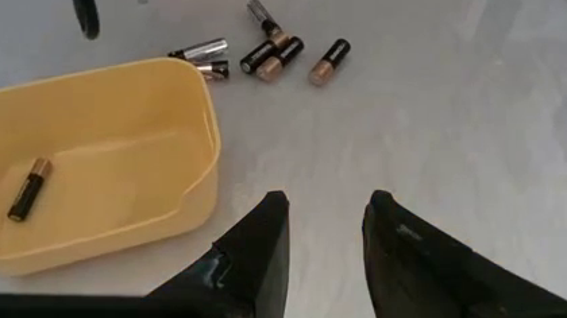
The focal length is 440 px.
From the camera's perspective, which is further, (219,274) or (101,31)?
(101,31)

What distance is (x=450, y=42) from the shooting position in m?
0.373

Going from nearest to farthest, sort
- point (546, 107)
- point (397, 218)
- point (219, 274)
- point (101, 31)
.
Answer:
point (219, 274), point (397, 218), point (546, 107), point (101, 31)

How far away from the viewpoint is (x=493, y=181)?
11.26 inches

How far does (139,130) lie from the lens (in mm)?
299

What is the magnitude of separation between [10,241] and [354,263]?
0.203 meters

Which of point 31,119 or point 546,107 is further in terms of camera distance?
point 546,107

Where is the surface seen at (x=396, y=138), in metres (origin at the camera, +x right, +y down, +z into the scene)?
(0.079, -0.015, 0.308)

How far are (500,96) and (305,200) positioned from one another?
0.176 meters

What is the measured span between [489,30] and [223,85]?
0.781 feet

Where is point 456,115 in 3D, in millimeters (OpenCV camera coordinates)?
(127, -32, 321)

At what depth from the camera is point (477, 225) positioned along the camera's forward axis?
0.267 metres

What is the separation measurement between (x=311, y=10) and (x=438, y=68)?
12.9 cm

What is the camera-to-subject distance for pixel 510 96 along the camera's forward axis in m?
0.333

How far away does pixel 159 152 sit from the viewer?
0.297m

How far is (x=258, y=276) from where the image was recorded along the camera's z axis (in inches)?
2.57

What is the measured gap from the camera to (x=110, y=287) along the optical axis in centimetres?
24.4

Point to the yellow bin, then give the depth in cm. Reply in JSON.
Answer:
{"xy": [66, 178], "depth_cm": 28.2}
